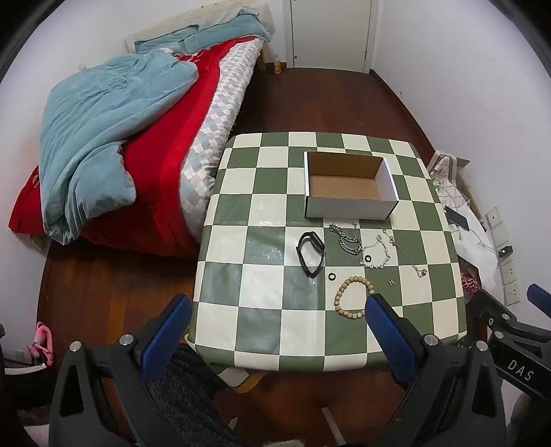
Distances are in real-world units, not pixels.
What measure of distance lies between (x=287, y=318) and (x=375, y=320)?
0.886 feet

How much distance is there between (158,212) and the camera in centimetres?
50.6

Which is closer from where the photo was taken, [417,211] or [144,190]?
[417,211]

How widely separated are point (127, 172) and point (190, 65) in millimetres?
640

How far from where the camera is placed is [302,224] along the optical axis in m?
0.421

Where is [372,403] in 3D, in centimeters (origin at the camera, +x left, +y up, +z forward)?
(-37.2, -66.4, 55.9)

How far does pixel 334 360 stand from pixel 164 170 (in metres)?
0.549

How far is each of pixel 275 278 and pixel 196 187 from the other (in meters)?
0.296

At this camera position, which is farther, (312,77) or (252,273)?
(312,77)

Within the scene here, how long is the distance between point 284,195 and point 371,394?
79.9 centimetres

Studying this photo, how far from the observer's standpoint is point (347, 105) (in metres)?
1.380

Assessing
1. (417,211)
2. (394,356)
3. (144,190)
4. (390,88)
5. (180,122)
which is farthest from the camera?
(390,88)

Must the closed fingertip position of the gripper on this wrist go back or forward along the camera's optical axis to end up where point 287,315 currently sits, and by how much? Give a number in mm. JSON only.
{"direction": "forward", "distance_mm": 213}

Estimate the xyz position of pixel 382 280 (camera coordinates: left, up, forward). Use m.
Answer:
(-0.199, -0.088, 0.358)

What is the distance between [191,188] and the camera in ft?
1.576

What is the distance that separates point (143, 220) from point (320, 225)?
1.633ft

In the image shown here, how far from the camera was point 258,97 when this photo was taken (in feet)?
4.825

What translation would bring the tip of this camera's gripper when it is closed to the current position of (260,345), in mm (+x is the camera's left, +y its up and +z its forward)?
(29, -154, 191)

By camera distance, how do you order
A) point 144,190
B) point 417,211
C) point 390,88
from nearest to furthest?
point 417,211
point 144,190
point 390,88

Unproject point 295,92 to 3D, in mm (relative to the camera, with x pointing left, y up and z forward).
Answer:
(-151, 1182, 1488)

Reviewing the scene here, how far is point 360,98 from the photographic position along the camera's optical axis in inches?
56.53

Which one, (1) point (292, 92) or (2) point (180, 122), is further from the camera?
(1) point (292, 92)

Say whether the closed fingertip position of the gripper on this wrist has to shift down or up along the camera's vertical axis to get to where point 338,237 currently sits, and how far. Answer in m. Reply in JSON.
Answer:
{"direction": "up", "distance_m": 0.027}

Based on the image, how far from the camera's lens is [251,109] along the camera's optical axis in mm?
1385

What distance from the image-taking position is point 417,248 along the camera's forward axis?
37.9cm

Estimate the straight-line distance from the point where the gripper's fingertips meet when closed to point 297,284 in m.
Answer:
0.246

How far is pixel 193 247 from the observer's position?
612mm
